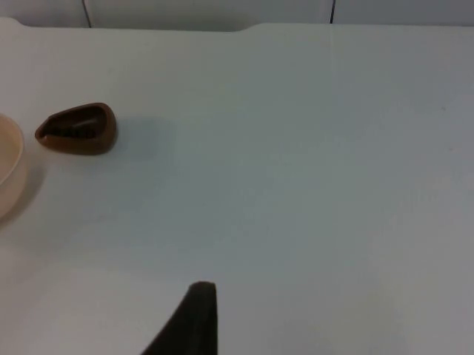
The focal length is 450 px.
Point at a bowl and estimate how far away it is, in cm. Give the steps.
Position in the image: (12, 142)
Edges: (13, 121), (13, 205)
Size in the image = 205 - 121 = 84 px
True size: about 9.0 cm
Distance from the camera = focal length * true size / size in the image = 450 * 9.0 / 84 = 48.2 cm
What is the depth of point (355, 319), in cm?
40.4
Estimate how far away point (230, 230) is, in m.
0.471
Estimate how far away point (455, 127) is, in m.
0.564
